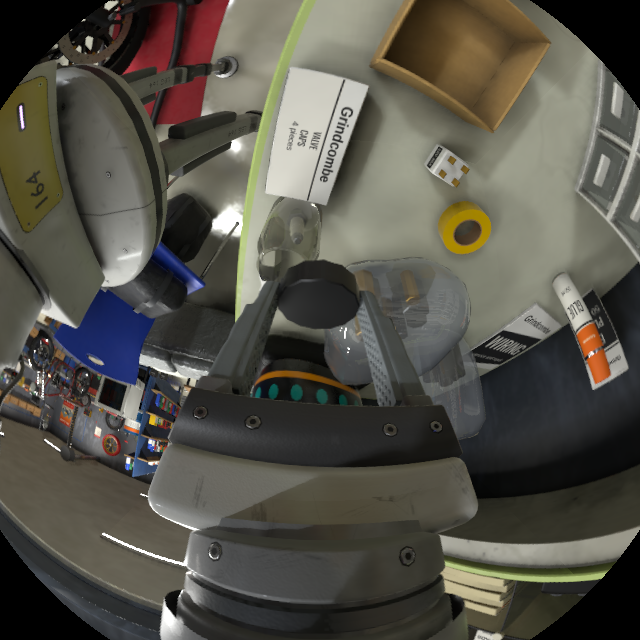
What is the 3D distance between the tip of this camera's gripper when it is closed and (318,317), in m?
0.02

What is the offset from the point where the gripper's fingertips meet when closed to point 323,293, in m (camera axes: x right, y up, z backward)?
(0.003, -0.001, 0.022)

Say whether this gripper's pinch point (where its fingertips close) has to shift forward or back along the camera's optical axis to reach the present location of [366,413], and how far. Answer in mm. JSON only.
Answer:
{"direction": "back", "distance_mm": 106}

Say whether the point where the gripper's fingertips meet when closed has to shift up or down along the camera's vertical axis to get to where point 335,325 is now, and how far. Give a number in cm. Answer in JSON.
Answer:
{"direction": "down", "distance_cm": 2.2}

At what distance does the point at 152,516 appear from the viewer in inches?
78.87

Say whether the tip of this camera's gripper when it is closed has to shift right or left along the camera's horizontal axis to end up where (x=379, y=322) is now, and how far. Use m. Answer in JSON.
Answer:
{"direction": "right", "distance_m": 0.034}

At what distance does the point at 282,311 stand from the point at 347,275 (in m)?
0.05

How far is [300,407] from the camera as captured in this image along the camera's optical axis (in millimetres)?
61

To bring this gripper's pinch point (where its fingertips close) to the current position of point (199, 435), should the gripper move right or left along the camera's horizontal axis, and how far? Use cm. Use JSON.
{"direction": "left", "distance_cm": 2.9}

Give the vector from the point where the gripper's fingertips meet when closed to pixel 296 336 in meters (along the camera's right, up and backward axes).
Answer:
(-0.046, -0.051, -0.291)

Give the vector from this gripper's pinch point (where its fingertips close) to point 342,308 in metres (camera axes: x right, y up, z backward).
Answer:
(0.016, -0.010, 0.010)

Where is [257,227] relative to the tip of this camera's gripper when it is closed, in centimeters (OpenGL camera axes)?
(-7.2, 9.1, -8.1)

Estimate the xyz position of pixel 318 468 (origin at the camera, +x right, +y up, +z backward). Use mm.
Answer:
(0, -34, -46)

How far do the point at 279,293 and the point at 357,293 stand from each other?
52 mm

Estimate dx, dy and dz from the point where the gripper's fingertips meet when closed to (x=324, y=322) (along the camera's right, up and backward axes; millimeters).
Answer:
(4, -19, -6)

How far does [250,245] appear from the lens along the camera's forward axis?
0.27 meters

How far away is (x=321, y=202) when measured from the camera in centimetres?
19.6

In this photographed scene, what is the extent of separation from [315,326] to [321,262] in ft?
0.18

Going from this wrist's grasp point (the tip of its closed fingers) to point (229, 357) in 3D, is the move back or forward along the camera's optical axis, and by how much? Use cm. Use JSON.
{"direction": "back", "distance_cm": 7.9}

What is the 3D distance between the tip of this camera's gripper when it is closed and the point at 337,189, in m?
0.12
